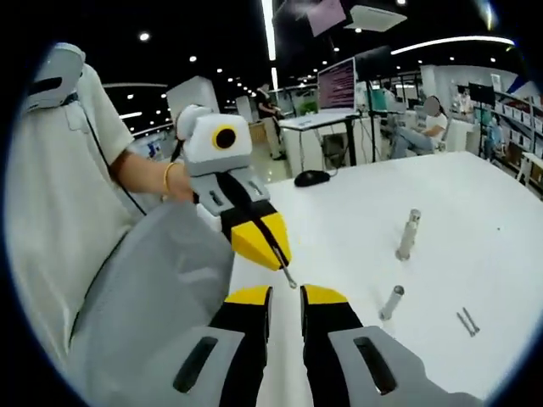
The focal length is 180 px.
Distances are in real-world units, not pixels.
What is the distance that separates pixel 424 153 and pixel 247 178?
225.1 cm

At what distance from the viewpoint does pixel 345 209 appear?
1.255ft

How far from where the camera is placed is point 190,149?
0.522ft

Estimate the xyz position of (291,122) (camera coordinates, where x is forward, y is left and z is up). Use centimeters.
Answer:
(80.2, -5.4, 40.7)

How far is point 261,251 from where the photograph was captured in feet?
0.441

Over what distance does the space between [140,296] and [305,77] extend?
5.935 meters

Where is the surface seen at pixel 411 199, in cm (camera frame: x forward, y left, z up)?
(35.3, -31.7, 1.7)

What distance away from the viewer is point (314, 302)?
83mm

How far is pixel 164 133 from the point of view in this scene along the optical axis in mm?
4092

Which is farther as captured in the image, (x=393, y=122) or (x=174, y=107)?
(x=174, y=107)

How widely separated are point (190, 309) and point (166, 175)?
8.22 inches

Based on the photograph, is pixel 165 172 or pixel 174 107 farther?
pixel 174 107

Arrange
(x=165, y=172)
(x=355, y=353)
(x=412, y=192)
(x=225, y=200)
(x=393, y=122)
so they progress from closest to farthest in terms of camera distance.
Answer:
(x=355, y=353) < (x=225, y=200) < (x=165, y=172) < (x=412, y=192) < (x=393, y=122)

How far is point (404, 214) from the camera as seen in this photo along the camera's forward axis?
319mm

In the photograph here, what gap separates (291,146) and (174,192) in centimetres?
195.5

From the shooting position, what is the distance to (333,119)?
0.578 metres

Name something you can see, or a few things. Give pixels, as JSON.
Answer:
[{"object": "cotter pin", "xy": [286, 272]}]

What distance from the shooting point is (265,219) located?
0.159 meters
